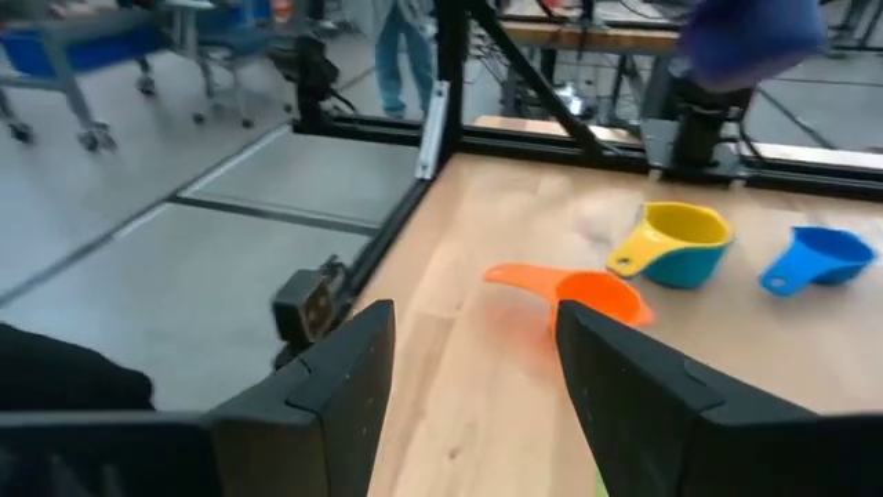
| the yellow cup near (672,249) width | 8.5 centimetres. |
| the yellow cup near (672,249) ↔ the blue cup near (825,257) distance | 16.2 centimetres. |
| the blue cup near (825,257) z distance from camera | 42.6 centimetres. |
